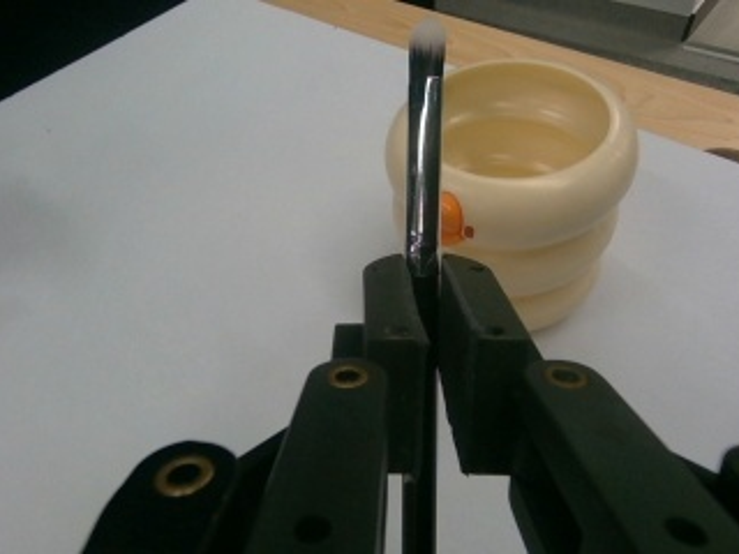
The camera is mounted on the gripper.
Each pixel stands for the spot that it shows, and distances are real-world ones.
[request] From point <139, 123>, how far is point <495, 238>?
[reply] approx 0.347 metres
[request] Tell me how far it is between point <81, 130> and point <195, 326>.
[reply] It's about 0.249 metres.
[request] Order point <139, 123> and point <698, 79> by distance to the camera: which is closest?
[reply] Point <139, 123> is the nearer one.
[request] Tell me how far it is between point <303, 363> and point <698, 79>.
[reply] I'd say 1.559 metres.
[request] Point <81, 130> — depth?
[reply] Its depth is about 0.420 metres.
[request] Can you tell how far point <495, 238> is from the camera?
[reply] It's 0.187 metres away.
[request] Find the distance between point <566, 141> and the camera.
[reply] It's roughly 0.235 metres from the lens.
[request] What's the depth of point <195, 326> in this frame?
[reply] Around 0.283 metres.
